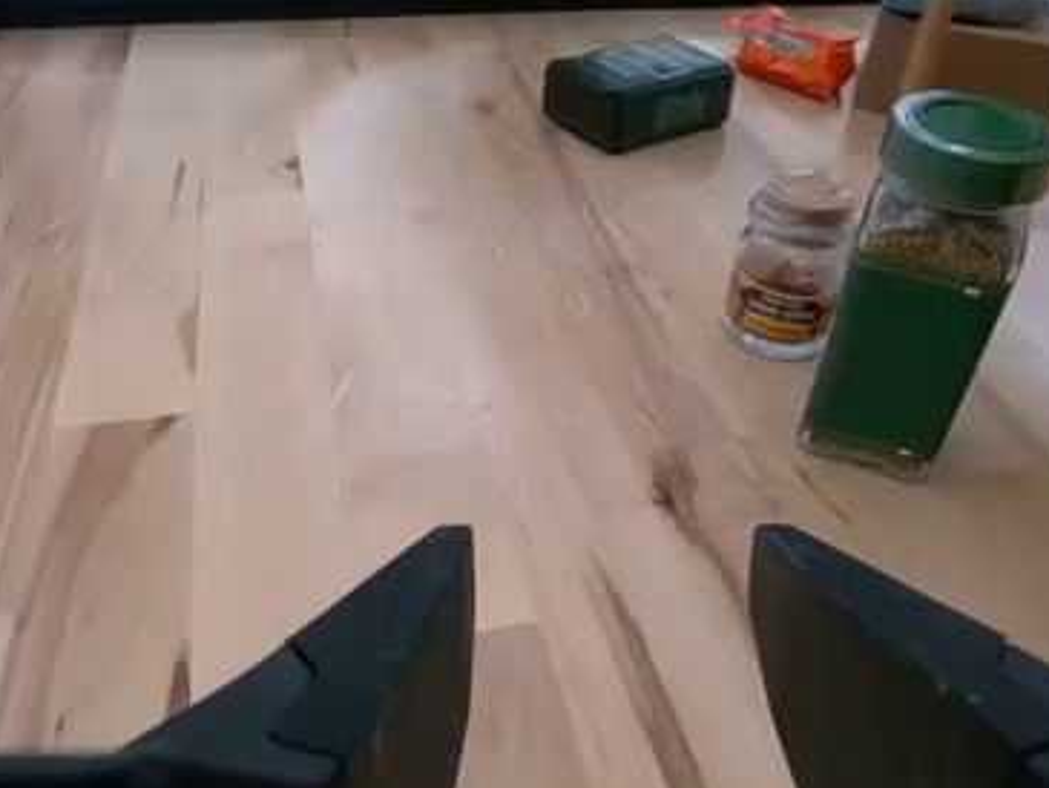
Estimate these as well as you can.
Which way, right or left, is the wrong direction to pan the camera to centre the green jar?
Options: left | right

left

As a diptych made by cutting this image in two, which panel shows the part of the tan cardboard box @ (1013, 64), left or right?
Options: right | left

right

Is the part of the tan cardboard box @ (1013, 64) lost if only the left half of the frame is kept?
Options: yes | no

yes

